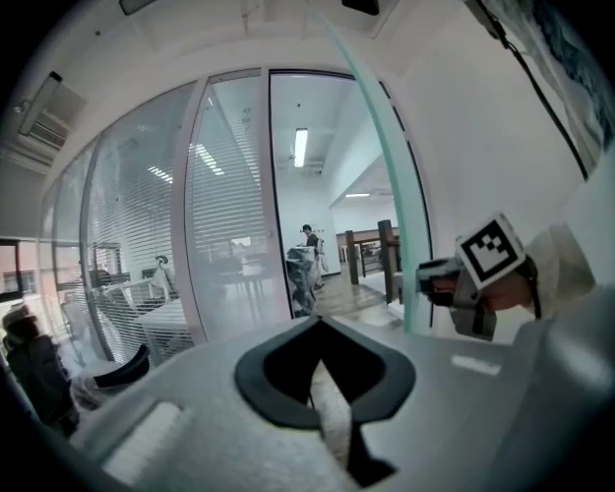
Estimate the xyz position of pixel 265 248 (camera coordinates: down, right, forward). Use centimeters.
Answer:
(1.0, -17.1, 58.6)

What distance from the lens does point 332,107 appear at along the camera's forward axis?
202.4 cm

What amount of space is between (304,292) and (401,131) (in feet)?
5.70

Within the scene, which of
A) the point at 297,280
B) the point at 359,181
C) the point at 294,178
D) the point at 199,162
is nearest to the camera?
the point at 199,162

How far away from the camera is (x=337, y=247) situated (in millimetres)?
4077

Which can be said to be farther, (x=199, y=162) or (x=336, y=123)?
(x=336, y=123)

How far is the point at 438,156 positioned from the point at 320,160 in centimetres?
353.7

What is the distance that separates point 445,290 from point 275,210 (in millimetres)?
584

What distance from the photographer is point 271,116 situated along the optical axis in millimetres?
597

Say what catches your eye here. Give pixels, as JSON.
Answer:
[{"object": "glass wall", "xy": [227, 211]}, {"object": "person", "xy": [308, 236]}]

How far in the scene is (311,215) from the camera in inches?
158.00

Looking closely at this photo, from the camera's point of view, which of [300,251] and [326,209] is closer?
[300,251]

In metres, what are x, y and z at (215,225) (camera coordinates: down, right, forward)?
(-0.082, -0.385, 0.557)

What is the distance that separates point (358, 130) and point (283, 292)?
248.5 cm

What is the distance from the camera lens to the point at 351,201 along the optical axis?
396.3 centimetres

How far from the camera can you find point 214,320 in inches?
21.60

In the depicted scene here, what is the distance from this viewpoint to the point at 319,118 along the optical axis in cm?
227.7

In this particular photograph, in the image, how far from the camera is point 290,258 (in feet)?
5.49
